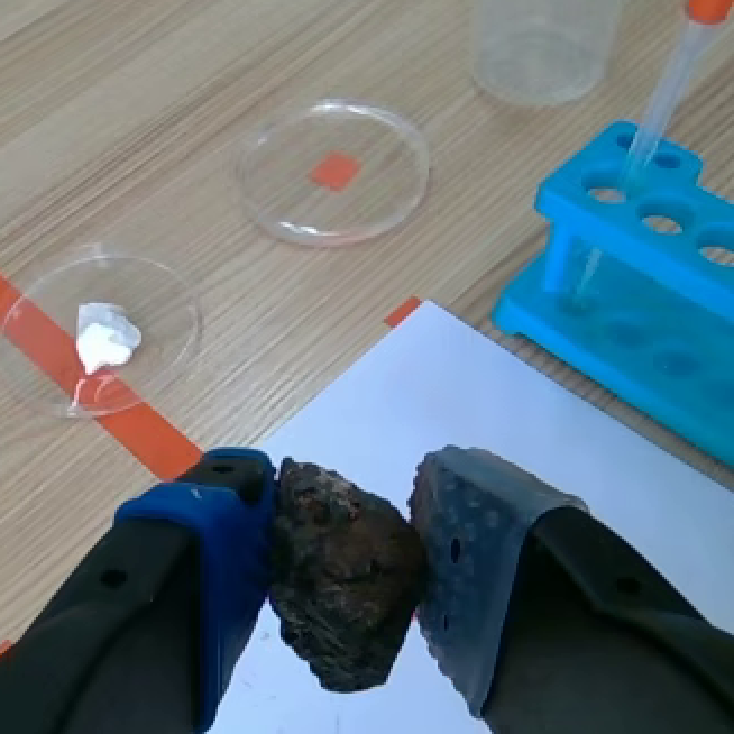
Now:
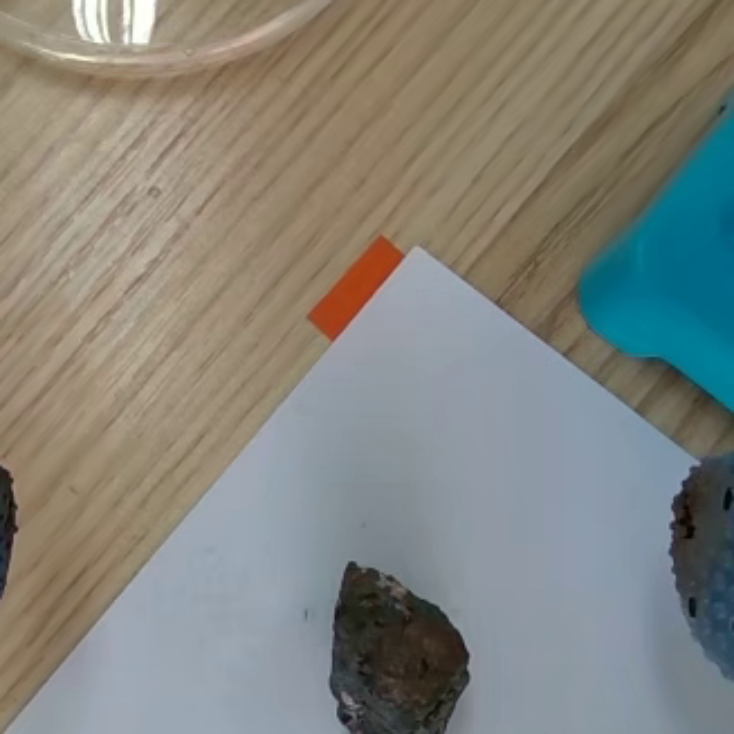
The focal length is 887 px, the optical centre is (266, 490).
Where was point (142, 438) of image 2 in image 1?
[316, 358]
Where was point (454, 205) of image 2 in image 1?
[443, 287]
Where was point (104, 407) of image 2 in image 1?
[302, 348]
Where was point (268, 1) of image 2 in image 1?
[375, 222]
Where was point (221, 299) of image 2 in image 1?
[349, 315]
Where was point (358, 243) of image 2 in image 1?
[403, 299]
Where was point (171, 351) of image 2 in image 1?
[329, 331]
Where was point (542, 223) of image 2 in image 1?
[477, 294]
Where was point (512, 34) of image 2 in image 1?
[470, 234]
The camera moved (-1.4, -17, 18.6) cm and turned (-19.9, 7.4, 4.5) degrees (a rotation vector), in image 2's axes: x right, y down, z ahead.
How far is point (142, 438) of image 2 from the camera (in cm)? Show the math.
Match in image 1: (316, 358)
Lens distortion: small
Corrected for the turn = (316, 358) rotated by (19.9, -7.4, -4.5) degrees = (174, 11)
Disparity in y = 11 − 438 = -427 px
Pixels from centre = 11 − 490 = -479 px
Depth = (focal length × move down − pixels from centre × move ahead) / disparity = (887 × (-17) − (-479) × 18.6) / (-427) = (-15079 − (-8909.4)) / (-427) = -6169.6 / (-427) = 14.4 cm
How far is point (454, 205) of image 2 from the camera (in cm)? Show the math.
Match in image 1: (443, 287)
Lens distortion: small
Corrected for the turn = (443, 287) rotated by (19.9, -7.4, -4.5) degrees = (312, -86)
Disparity in y = -86 − 205 = -291 px
Pixels from centre = -86 − 490 = -576 px
Depth = (focal length × move down − pixels from centre × move ahead) / disparity = (887 × (-17) − (-576) × 18.6) / (-291) = (-15079 − (-10713.6)) / (-291) = -4365.4 / (-291) = 15.0 cm
